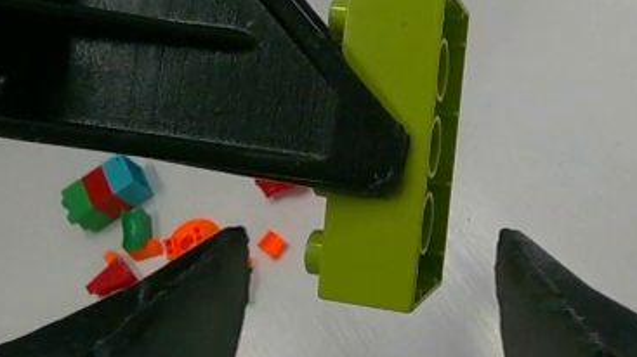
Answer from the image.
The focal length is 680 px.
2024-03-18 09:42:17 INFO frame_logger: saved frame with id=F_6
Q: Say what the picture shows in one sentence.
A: The picture shows a lime green toy brick beside black gripper parts, above a pale surface with small colourful toy pieces on it.
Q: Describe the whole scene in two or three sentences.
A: A lime green toy brick is held up close to the camera, touching a black mechanical part, with dark gripper fingers at the lower left and lower right. Below it, on a pale grey surface, lie small red, green, blue and orange toy pieces.
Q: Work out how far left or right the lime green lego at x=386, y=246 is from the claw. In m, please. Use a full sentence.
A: The side offset from the fingertips to the lime green lego at x=386, y=246 works out to 0.004 m to the right.
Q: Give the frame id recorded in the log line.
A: The frame id is F_6.
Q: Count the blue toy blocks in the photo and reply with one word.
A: One
